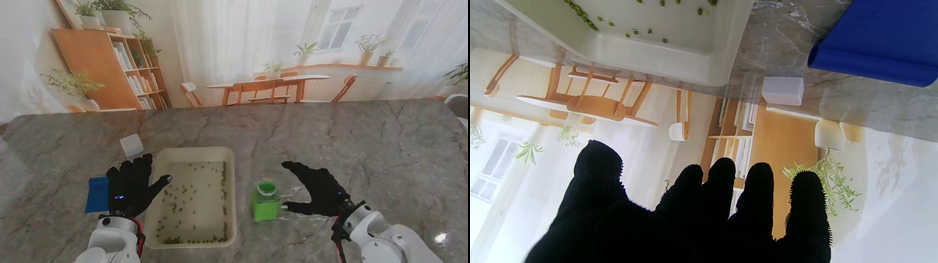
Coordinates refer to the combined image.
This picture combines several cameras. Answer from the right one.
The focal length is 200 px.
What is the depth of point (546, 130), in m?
0.52
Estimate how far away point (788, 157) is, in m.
0.48
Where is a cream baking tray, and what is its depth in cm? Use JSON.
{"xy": [675, 62], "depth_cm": 29.0}
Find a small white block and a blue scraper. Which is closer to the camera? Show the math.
Small white block: at (783, 91), depth ≈ 31.1 cm
Blue scraper: at (875, 43), depth ≈ 17.8 cm
Depths: 17.8 < 31.1
Closer: blue scraper
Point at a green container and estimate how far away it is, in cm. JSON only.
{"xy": [658, 56], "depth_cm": 29.1}
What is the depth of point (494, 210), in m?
0.46
